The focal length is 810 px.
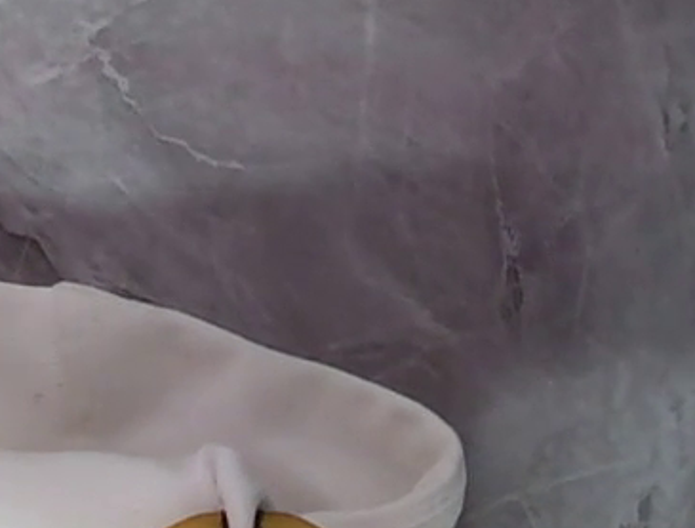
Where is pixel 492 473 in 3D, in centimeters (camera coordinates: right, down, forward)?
(2.6, 3.8, 13.8)

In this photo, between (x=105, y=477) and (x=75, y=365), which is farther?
(x=75, y=365)

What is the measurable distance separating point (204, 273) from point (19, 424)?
0.149ft

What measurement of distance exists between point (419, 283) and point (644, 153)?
47 millimetres

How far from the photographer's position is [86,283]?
14.4cm

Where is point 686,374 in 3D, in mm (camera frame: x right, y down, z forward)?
(62, 22, 135)

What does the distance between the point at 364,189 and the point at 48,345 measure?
64mm

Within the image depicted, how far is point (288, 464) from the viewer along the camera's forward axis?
0.439 ft

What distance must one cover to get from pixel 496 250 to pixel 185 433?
6.2 centimetres

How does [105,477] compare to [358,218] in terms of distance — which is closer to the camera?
[105,477]

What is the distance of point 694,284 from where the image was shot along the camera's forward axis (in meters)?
0.135

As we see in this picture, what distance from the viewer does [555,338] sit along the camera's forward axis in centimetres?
13.7

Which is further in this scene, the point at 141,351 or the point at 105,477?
the point at 141,351

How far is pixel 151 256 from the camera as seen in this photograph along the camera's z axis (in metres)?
0.143

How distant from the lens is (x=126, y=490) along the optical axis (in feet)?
0.380

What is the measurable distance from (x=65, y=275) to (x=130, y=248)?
0.046 ft

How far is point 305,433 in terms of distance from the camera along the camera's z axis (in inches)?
5.33

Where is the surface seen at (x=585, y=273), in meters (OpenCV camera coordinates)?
(0.042, 0.003, 0.137)

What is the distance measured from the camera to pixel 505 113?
0.138m

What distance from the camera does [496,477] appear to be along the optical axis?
5.44 inches
